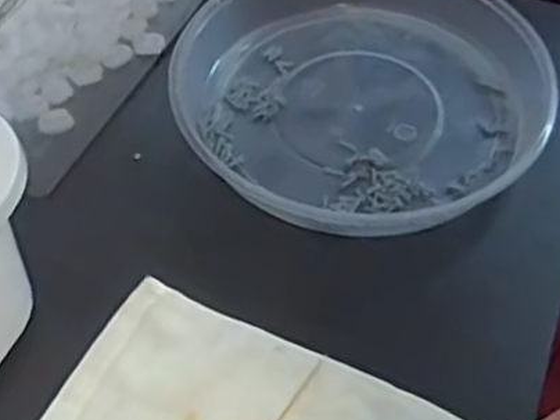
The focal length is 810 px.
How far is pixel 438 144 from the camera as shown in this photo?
0.51m

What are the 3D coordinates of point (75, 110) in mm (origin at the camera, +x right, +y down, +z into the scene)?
(-135, -66, 534)

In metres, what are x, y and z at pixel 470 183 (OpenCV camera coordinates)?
(0.115, -0.016, 0.492)

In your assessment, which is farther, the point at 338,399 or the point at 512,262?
the point at 512,262

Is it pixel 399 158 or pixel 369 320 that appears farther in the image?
pixel 369 320

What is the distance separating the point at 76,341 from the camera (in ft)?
1.65

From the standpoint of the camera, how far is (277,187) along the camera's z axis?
500 mm

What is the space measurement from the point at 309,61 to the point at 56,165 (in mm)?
185

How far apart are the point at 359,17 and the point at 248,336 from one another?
0.889 feet

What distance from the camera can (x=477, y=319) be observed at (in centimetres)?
64.1

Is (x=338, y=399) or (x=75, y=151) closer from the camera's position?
(x=338, y=399)

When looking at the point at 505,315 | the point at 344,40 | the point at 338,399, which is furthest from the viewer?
the point at 505,315

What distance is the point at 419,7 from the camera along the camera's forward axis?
584 mm

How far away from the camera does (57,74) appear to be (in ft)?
1.81

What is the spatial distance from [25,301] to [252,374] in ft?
0.43

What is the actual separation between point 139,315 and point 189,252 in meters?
0.18

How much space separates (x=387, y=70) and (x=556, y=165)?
5.69 inches

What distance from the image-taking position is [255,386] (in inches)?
16.32

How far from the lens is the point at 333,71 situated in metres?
0.55

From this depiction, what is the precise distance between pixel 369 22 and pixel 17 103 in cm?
25.3

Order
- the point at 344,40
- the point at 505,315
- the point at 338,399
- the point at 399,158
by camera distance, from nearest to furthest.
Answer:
1. the point at 338,399
2. the point at 399,158
3. the point at 344,40
4. the point at 505,315

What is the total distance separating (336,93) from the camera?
542mm

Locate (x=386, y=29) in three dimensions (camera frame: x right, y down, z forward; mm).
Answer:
(76, -130, 584)
